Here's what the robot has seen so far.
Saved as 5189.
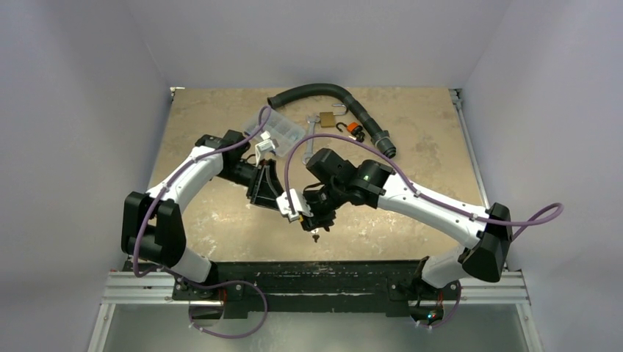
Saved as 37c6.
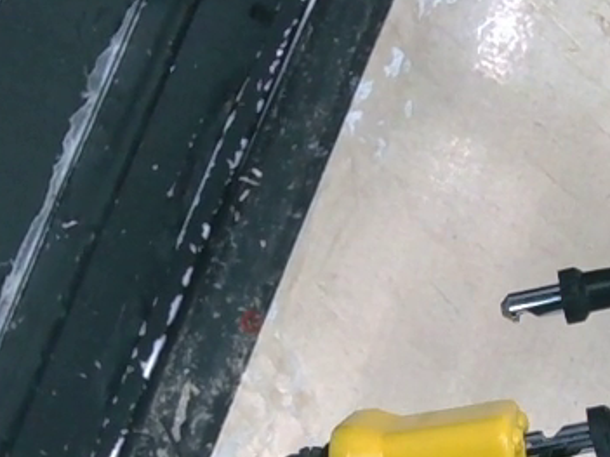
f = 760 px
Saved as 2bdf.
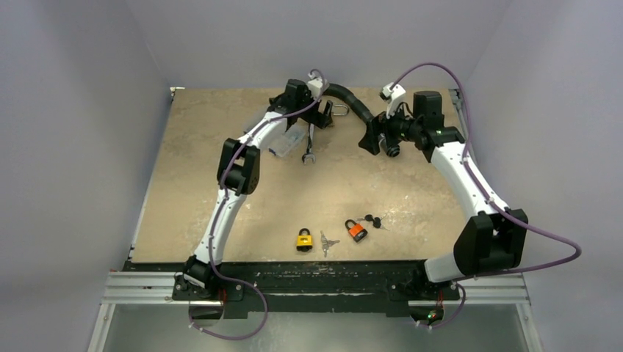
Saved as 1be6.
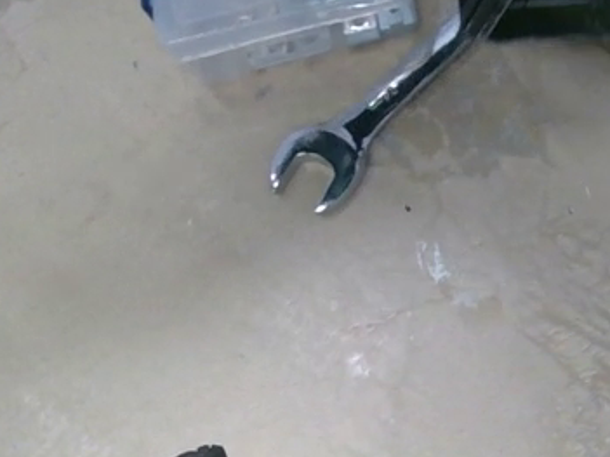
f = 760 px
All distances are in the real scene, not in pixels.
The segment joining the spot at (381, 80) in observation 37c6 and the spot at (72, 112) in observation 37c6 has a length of 13 cm.
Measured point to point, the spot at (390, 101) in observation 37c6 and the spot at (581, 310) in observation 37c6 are 21 cm apart.
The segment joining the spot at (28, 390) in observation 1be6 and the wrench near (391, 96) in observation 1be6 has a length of 25 cm.
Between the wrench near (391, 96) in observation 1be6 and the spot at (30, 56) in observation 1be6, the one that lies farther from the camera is the spot at (30, 56) in observation 1be6.
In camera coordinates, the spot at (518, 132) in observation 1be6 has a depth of 38 cm.
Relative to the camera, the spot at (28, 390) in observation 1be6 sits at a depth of 43 cm.
